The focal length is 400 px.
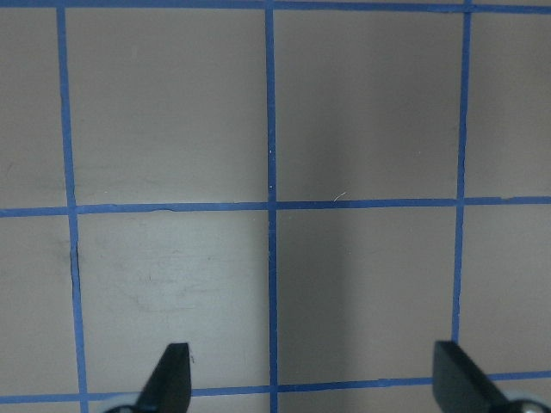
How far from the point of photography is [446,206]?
51.0cm

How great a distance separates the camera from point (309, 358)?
0.517m

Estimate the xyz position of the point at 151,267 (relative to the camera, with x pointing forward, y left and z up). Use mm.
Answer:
(492, 157, -76)

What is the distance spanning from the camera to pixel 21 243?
479mm

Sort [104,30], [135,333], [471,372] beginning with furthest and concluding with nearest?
[135,333], [104,30], [471,372]

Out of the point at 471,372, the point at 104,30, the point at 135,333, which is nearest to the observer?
the point at 471,372

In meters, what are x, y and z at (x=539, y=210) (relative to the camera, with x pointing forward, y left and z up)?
(0.518, -0.339, -0.006)

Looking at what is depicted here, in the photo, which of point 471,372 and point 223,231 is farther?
point 223,231

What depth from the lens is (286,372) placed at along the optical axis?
517mm

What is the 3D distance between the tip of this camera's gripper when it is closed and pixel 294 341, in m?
0.371

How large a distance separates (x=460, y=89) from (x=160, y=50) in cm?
36.8

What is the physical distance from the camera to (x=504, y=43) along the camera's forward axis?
494mm

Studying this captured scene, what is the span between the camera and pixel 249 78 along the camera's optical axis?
18.82 inches

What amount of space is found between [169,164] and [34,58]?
0.640ft

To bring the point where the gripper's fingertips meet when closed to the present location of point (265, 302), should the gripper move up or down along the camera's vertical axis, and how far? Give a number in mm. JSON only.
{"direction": "down", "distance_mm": 64}

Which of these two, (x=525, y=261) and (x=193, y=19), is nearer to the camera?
(x=193, y=19)

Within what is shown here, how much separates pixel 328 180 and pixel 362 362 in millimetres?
244

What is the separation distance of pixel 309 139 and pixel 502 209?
0.267 metres

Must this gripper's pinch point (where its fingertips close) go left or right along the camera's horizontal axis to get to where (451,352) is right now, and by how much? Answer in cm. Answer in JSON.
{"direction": "right", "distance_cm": 4.6}

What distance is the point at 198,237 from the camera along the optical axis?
1.616ft

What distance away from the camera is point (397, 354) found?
20.65 inches

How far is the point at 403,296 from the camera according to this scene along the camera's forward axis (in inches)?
20.36

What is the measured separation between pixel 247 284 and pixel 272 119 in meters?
0.208

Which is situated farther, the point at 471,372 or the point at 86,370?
the point at 86,370

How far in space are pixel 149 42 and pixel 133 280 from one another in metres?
0.287

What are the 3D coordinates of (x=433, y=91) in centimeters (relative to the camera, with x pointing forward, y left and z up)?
(49.4, -19.1, 14.2)

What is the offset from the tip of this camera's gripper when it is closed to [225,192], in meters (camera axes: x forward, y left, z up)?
(0.329, 0.078, 0.075)
